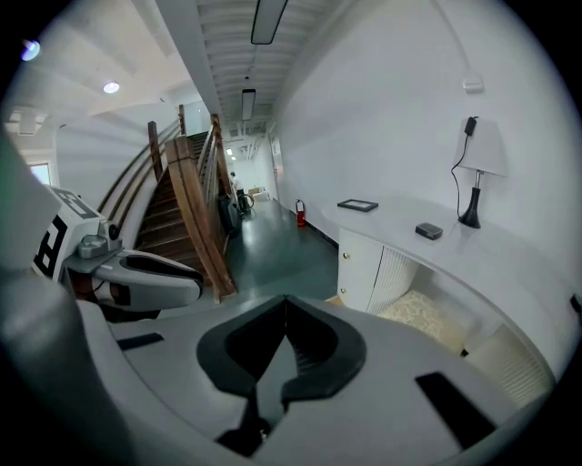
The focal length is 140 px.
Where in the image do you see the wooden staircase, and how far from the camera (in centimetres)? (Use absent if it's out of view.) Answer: 186,199, 79cm
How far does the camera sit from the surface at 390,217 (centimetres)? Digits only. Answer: 45
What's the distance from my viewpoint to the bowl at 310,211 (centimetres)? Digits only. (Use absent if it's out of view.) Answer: absent
